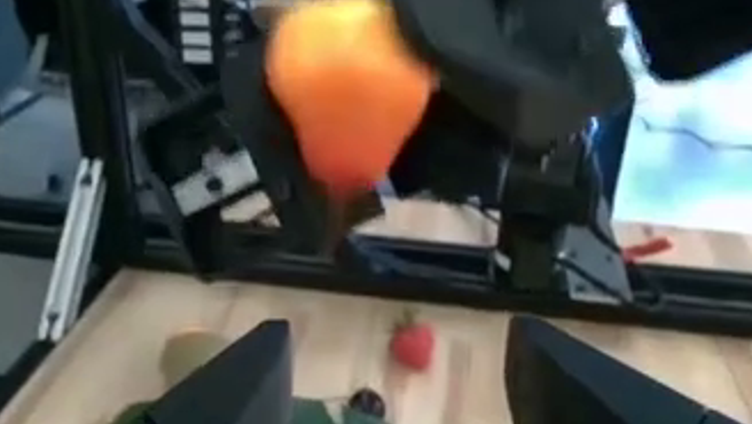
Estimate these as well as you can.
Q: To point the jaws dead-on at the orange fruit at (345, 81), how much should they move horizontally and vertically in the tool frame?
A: Needs 1.1 centimetres left and 3.4 centimetres up to point at the orange fruit at (345, 81).
